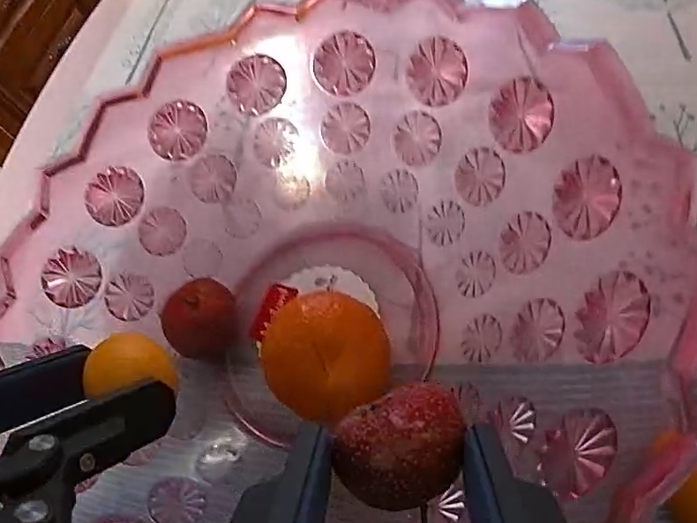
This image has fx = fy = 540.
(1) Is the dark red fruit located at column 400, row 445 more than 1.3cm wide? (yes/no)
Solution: Yes.
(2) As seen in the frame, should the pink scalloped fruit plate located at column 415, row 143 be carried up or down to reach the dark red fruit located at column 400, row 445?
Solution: down
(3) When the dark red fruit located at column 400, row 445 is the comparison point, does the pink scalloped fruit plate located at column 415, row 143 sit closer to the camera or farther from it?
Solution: farther
